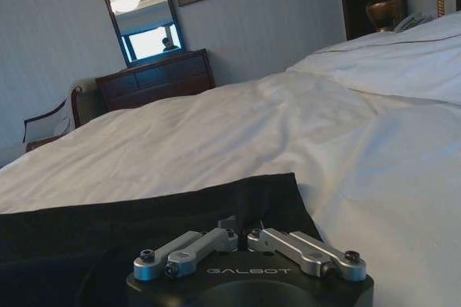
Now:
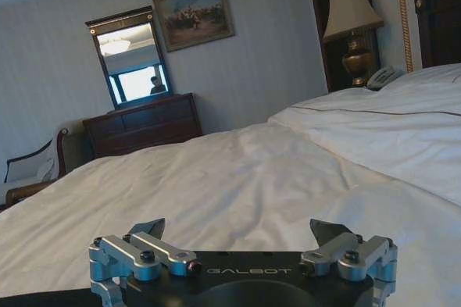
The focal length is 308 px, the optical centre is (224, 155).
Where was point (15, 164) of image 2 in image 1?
[32, 124]
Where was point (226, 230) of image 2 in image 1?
[252, 155]
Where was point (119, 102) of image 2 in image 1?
[131, 60]
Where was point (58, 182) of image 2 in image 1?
[75, 132]
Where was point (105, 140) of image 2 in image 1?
[118, 98]
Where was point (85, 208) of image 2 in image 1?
[105, 148]
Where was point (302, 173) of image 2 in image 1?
[329, 106]
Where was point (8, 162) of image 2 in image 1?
[25, 122]
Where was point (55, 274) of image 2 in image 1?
[80, 197]
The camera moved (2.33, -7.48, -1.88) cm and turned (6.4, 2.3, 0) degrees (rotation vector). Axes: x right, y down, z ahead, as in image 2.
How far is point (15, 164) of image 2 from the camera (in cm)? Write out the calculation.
Same point in image 1: (32, 124)
Lens distortion: small
Without the rotation = (32, 124) rotated by (-6.4, -2.3, 0) degrees = (15, 158)
Shift in y = 158 - 164 = -6 px, too small to triangulate
Estimated depth ≈ 354.6 cm
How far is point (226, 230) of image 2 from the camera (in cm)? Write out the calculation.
Same point in image 1: (252, 155)
Lens distortion: small
Without the rotation = (252, 155) rotated by (-6.4, -2.3, 0) degrees = (240, 190)
Shift in y = 190 - 230 = -40 px
Pixels from centre = 190 - 155 = 35 px
Depth = (focal length * move down - pixels from centre * move ahead) / shift = (308 * (-7.48) - 35 * (-1.88)) / (-40) = (-2303.84 - (-65.8)) / (-40) = -2238.04 / (-40) = 56.0 cm
